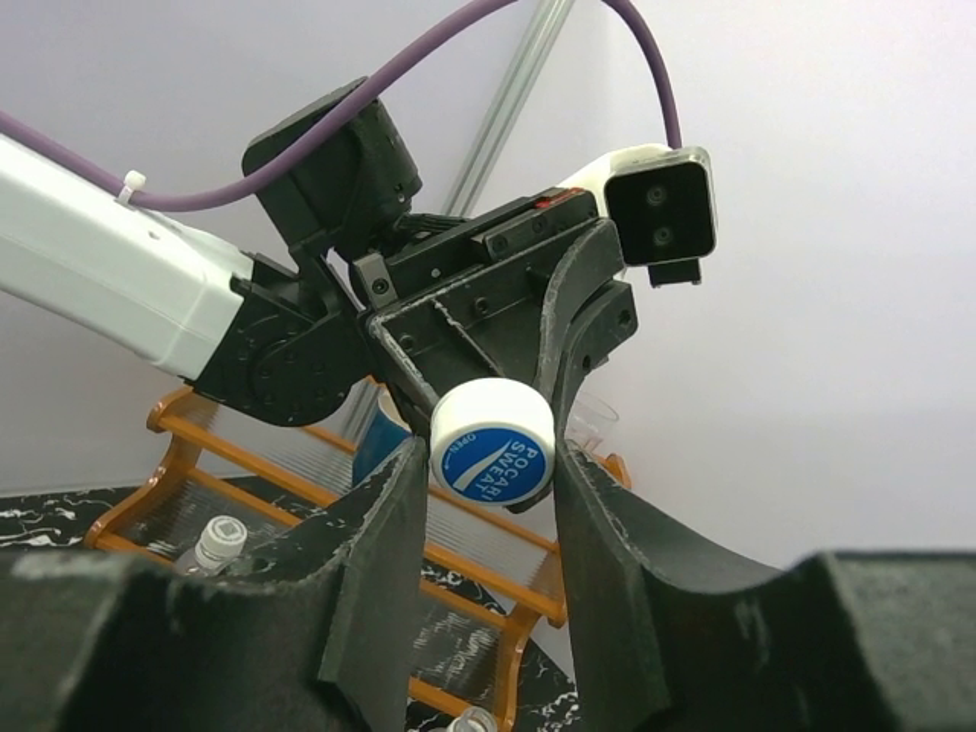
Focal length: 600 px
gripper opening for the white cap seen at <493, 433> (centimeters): 2.8
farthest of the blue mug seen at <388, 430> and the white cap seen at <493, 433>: blue mug
